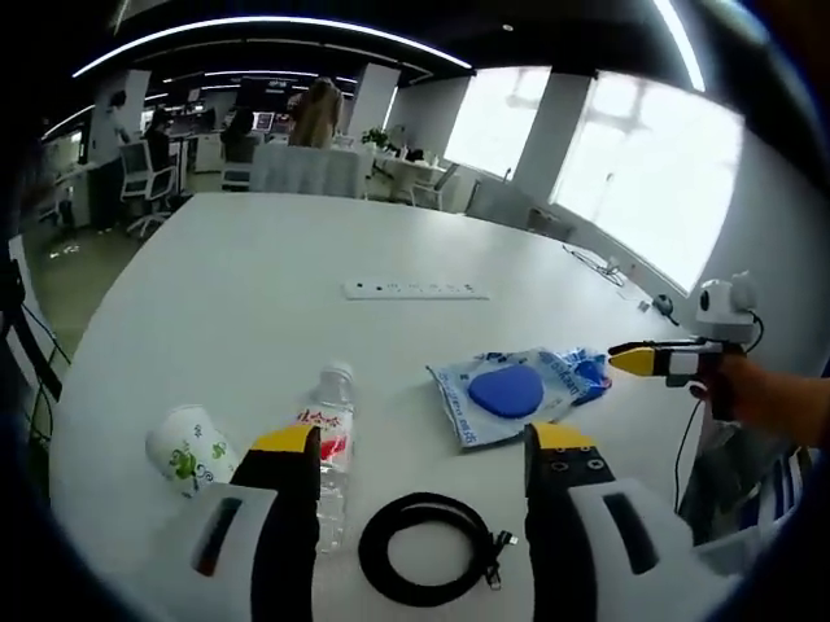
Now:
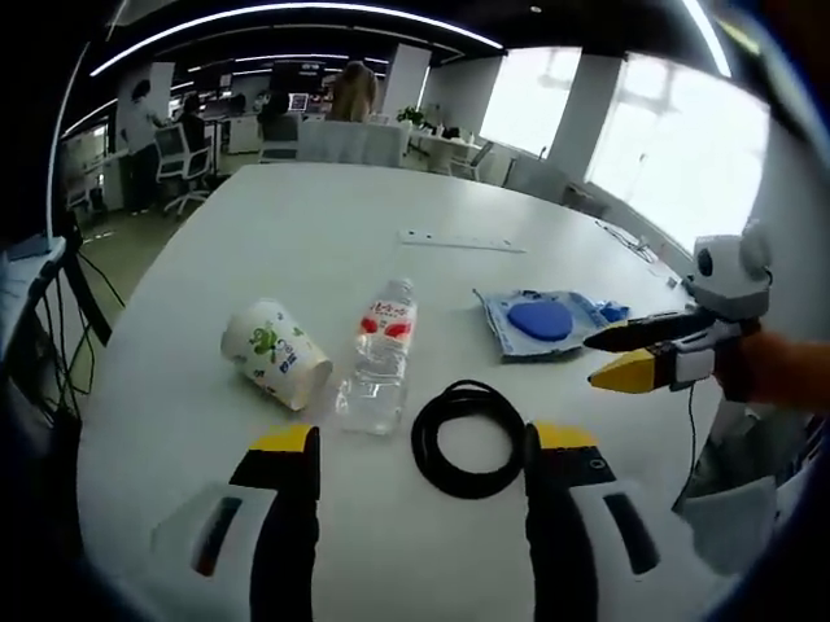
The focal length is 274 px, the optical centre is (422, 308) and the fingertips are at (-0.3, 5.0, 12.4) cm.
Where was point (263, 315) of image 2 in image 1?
[181, 431]
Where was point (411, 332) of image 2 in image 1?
[347, 447]
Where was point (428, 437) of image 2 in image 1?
[376, 555]
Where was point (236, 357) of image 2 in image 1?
[162, 472]
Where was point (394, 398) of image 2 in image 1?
[337, 511]
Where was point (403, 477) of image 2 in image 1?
[354, 594]
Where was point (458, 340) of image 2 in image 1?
[409, 428]
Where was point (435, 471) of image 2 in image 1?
[387, 587]
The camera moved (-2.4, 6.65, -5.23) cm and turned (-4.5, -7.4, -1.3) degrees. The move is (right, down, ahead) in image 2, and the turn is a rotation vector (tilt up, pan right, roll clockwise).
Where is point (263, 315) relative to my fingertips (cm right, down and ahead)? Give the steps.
In image 1: (181, 431)
Lens distortion: too large to triangulate
Depth by eye ≈ 19.7 cm
Right of the camera ≈ -13.0 cm
Down from the camera ≈ 0.6 cm
From the fingertips = (right, down, depth) - fingertips = (-13.0, 0.6, 19.7) - (-0.3, 5.0, 12.4) = (-12.7, -4.4, 7.3) cm
Between the fingers? no
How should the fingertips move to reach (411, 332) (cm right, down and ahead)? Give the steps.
In image 1: (347, 447)
Lens distortion: too large to triangulate
Depth by eye ≈ 24.5 cm
Right of the camera = (x - centre x) * depth / focal length = (411 - 422) * 24.5 / 274 = -1.0 cm
Down from the camera = (y - centre y) * depth / focal length = (332 - 308) * 24.5 / 274 = 2.1 cm
From the fingertips = (right, down, depth) - fingertips = (-1.0, 2.1, 24.5) - (-0.3, 5.0, 12.4) = (-0.7, -2.9, 12.1) cm
Between the fingers? no
